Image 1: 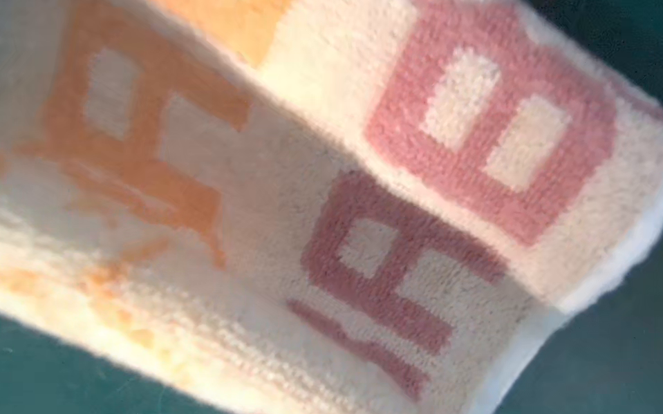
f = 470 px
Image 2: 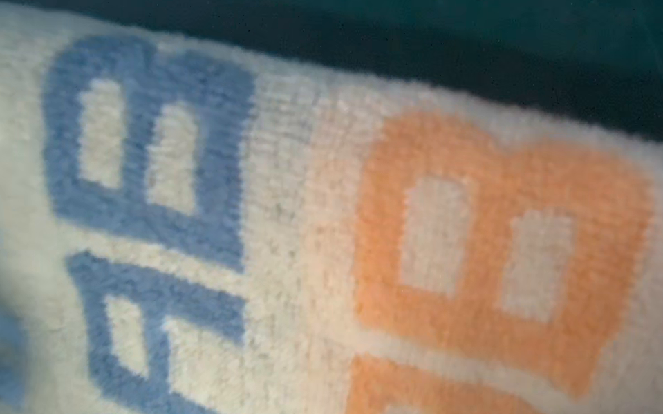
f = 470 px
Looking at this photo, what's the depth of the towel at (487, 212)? About 66 millimeters
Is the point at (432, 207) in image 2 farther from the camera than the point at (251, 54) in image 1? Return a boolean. False
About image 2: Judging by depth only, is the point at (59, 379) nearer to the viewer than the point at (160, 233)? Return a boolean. False
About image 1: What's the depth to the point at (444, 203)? About 97 millimeters
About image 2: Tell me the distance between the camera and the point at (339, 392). About 85 millimeters
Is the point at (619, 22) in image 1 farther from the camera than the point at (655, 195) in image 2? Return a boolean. True
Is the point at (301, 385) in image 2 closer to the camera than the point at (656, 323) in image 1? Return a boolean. True
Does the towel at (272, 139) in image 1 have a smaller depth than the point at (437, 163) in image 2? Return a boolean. False
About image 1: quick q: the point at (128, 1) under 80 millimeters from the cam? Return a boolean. False
